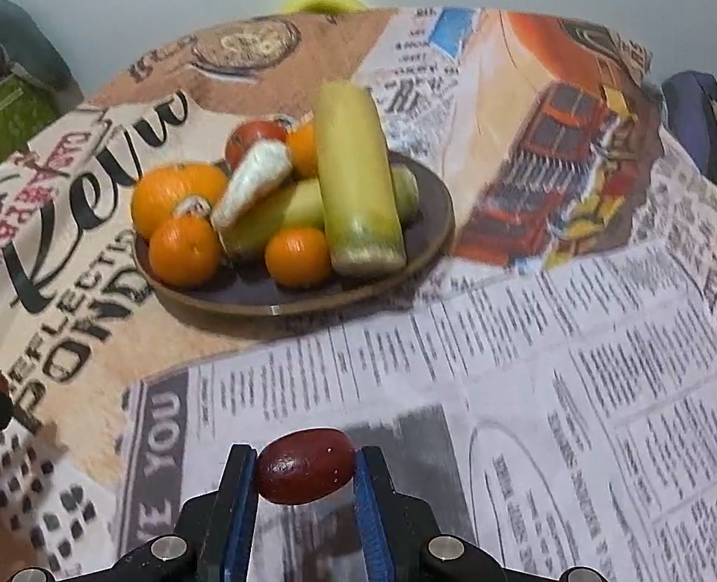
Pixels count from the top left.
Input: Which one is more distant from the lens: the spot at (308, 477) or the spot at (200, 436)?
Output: the spot at (200, 436)
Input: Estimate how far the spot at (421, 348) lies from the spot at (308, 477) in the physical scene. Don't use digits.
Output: eleven centimetres
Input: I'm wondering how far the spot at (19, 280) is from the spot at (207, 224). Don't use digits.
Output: eighteen centimetres
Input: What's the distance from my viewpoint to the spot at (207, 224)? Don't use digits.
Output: twenty-two centimetres
